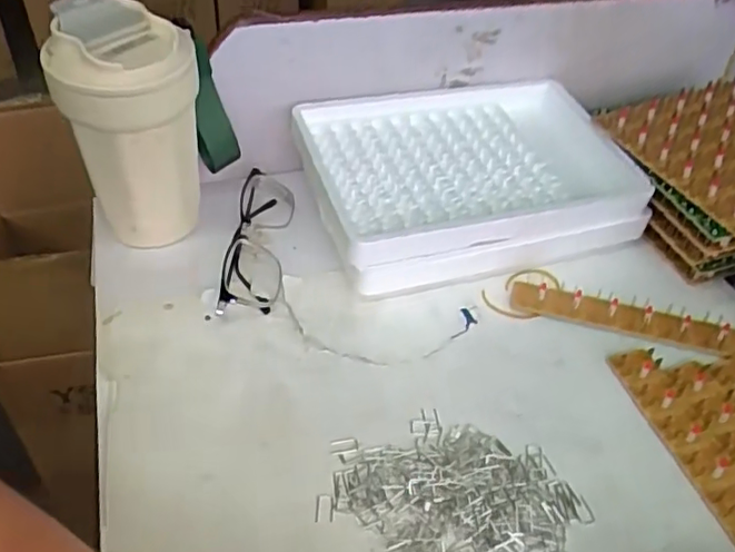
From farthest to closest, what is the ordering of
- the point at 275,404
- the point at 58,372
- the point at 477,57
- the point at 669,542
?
the point at 58,372 > the point at 477,57 > the point at 275,404 > the point at 669,542

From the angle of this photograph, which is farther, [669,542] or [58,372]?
[58,372]

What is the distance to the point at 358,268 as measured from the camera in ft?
1.415

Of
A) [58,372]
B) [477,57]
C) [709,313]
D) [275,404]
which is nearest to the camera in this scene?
[275,404]

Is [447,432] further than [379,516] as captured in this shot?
Yes

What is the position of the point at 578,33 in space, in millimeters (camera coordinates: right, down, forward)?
(185, -212, 579)

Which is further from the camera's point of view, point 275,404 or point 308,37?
point 308,37

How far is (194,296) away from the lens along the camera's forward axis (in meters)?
0.456

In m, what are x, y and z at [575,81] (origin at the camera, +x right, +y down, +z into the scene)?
(0.192, -0.179, 0.610)

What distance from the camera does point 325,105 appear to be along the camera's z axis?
20.77 inches

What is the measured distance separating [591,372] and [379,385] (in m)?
0.136

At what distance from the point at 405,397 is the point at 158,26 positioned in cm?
27.1

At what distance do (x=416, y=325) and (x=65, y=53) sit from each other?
0.273 meters

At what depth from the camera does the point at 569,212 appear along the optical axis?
18.31 inches

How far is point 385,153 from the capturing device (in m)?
0.508

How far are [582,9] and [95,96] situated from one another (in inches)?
16.02

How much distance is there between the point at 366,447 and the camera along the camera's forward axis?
0.376 meters

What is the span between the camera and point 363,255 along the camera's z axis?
0.426 m

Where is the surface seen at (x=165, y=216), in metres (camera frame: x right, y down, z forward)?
(-0.143, -0.042, 0.467)

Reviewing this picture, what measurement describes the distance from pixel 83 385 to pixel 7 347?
0.316ft

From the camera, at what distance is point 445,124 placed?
0.540m

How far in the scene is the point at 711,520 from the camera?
349 millimetres

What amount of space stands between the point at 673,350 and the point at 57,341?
25.04 inches
